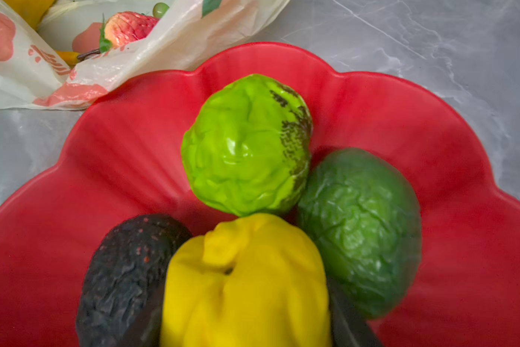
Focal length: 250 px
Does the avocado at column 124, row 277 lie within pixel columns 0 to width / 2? yes
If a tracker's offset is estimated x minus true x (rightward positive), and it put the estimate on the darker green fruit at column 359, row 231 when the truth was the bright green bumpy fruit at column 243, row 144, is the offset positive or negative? positive
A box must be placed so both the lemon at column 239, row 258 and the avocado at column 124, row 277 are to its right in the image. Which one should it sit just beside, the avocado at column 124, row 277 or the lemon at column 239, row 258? the avocado
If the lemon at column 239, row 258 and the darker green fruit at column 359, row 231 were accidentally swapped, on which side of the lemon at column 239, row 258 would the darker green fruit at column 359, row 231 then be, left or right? left
